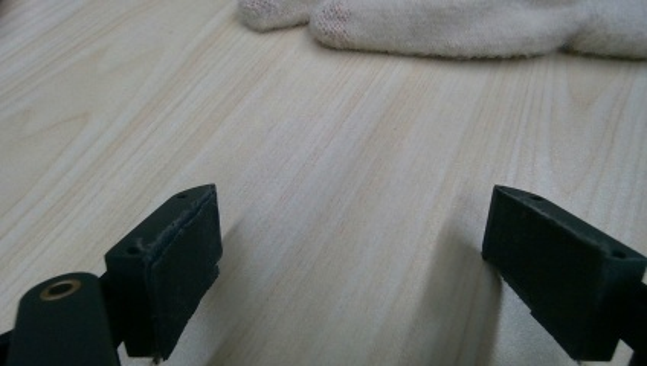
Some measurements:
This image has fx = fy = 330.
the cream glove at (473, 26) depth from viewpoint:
135 mm
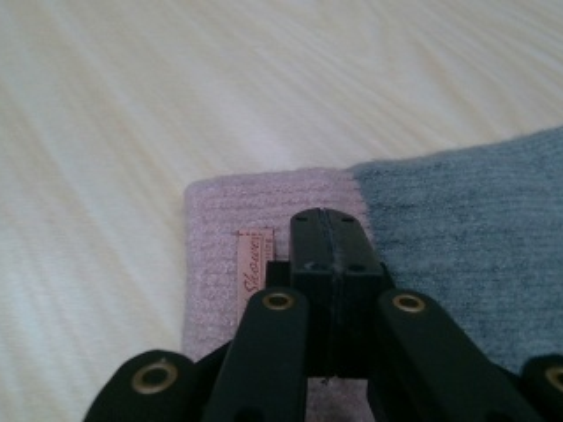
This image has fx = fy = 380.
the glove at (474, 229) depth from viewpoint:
114 mm
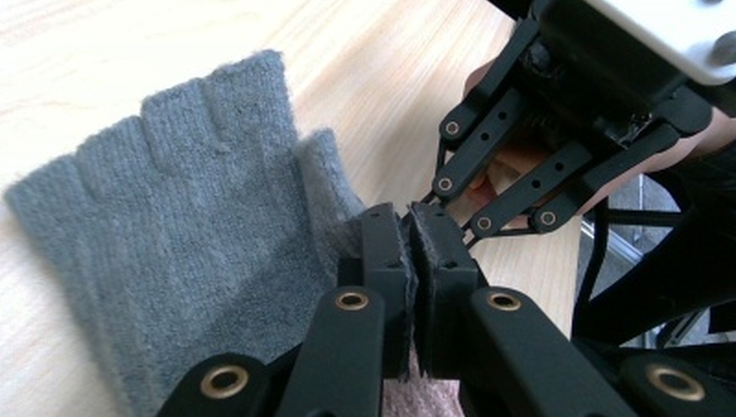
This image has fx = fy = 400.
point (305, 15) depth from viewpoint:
251 mm
